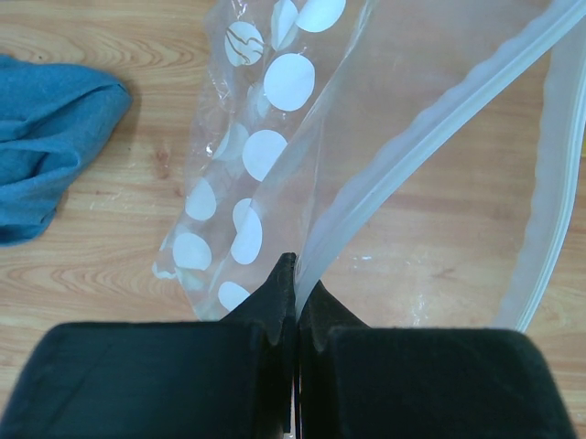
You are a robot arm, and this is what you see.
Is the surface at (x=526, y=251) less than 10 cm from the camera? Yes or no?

No

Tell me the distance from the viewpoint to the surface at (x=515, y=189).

Around 32.5 cm

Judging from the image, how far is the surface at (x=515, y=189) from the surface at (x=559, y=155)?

Around 4.9 cm

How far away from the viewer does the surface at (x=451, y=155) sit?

Around 32.4 cm

